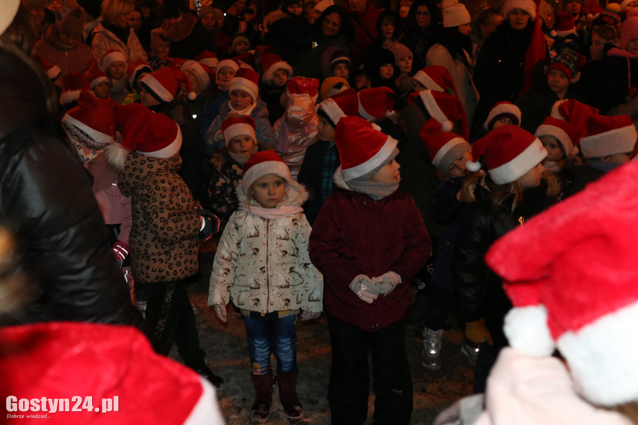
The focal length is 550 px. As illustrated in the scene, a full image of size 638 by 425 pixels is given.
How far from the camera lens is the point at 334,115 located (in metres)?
4.80

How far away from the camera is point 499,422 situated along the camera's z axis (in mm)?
1034

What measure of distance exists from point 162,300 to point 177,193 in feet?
2.31

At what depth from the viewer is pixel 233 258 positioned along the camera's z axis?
3.45 m

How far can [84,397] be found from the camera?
37.0 inches

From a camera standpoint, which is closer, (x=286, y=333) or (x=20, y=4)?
(x=20, y=4)

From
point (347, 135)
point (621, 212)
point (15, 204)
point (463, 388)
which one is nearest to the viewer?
point (621, 212)

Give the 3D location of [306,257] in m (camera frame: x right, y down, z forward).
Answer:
(-0.08, 0.28, 3.44)

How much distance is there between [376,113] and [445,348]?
2207 millimetres

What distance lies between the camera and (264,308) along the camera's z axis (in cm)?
332

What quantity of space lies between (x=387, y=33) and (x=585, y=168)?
13.8 ft

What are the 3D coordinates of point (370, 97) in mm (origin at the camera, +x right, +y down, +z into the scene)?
(482, -1079, 5203)

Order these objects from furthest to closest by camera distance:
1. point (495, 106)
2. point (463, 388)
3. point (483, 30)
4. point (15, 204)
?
point (483, 30) > point (495, 106) > point (463, 388) > point (15, 204)

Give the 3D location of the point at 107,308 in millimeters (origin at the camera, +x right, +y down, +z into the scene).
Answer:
(-572, 258, 1498)

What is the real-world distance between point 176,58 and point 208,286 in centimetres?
361

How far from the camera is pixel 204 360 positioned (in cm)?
408

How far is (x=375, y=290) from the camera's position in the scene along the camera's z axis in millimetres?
2951

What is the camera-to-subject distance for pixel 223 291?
3443 mm

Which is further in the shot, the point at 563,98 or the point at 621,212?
the point at 563,98

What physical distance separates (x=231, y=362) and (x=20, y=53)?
122 inches

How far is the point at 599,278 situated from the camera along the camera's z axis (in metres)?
0.86

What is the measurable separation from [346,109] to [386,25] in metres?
3.07

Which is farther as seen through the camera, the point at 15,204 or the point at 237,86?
the point at 237,86
